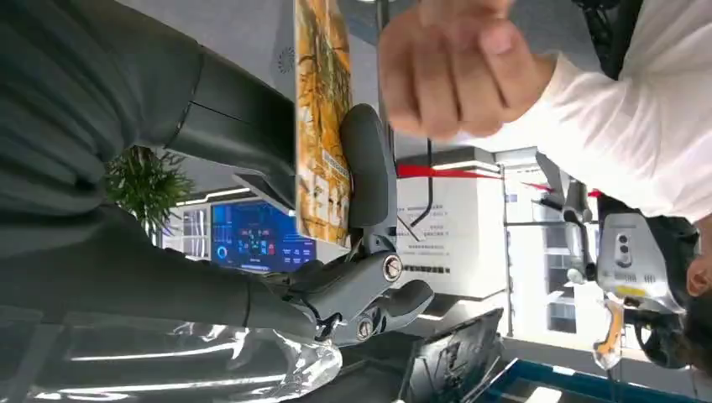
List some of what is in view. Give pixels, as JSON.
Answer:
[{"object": "yellow-orange printed card", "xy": [324, 126]}]

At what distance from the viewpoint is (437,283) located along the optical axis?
5.372m
